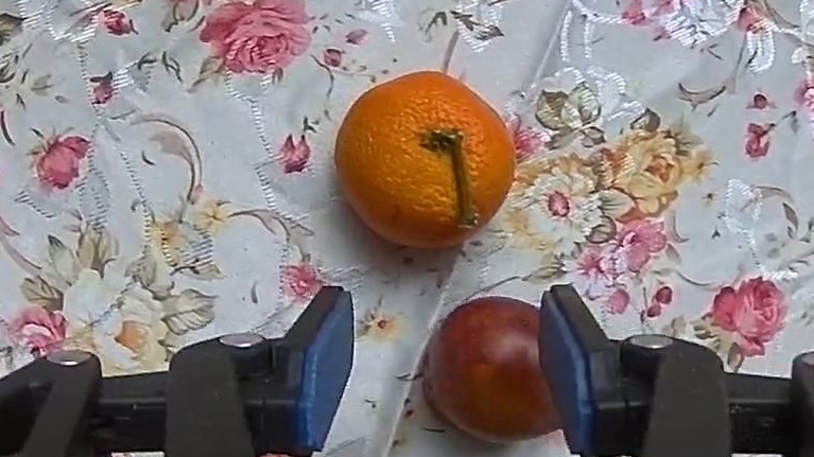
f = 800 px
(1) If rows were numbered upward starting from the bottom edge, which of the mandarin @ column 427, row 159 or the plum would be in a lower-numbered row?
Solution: The plum
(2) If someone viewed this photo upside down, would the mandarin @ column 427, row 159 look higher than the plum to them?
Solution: No
